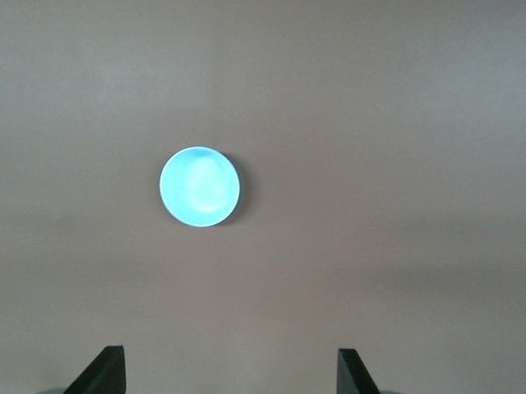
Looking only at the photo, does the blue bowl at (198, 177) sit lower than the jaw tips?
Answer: no
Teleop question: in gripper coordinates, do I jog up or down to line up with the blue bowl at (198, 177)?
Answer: up
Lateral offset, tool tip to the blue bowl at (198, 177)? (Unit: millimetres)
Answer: 80 millimetres to the left
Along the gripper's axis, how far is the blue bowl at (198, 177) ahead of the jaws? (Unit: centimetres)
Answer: 42.2 centimetres
